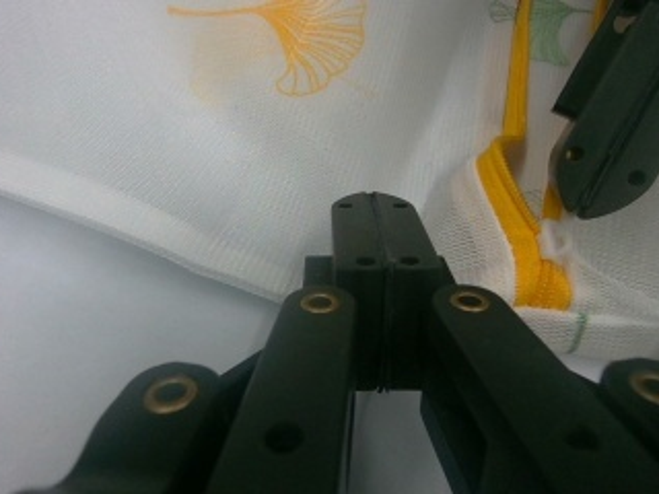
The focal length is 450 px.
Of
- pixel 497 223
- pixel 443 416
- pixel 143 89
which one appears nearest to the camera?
pixel 443 416

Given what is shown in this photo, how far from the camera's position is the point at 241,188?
0.11 metres

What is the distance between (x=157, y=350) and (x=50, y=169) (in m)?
0.05

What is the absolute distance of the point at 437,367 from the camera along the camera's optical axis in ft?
0.23

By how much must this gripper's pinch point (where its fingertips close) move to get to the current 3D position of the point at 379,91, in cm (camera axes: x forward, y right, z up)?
(1.4, 0.2, 4.6)

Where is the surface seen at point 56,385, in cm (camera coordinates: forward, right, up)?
(9.6, -5.8, -3.0)

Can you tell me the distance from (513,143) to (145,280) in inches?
4.07

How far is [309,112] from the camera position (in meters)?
0.12

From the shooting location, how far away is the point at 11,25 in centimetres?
12.5

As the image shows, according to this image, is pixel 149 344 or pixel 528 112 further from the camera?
pixel 528 112

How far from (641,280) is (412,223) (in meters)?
0.06

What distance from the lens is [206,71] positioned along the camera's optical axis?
126mm

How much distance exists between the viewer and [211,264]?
0.10 meters

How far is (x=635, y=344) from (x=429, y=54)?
0.09 metres

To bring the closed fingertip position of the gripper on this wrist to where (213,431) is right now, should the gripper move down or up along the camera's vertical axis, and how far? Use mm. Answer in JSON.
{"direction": "down", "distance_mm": 21}

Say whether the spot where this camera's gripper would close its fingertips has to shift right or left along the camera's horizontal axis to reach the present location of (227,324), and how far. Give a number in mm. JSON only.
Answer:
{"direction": "left", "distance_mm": 36}

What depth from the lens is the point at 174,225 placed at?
0.11 metres

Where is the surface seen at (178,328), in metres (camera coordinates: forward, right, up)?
(0.103, -0.035, -0.019)

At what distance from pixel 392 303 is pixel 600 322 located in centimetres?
5.4

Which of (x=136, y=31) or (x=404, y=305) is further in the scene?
(x=136, y=31)

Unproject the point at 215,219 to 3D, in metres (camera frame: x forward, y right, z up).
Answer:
(0.110, -0.028, 0.007)

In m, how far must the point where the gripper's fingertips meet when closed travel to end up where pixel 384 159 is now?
0.03

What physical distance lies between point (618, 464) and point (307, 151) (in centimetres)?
9.6

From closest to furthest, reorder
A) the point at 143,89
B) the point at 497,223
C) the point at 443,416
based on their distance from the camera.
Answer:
1. the point at 443,416
2. the point at 497,223
3. the point at 143,89

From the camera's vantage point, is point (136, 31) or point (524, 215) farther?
point (136, 31)

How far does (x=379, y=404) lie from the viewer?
0.10m

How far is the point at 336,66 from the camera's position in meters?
0.12
